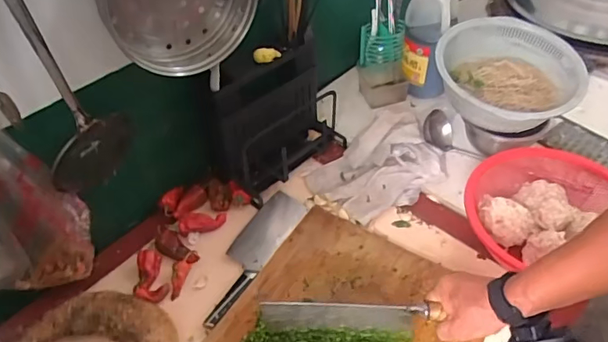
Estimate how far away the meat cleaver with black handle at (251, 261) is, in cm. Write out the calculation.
Edge pixels: (303, 203), (203, 327)
Actual size ~ 29.1 cm
Apparent size = sqrt((303 - 203)**2 + (327 - 203)**2) = 159 px
Focal length ~ 490 px
Distance from the camera = focal length * actual size / apparent size = 490 * 29.1 / 159 = 89.7 cm
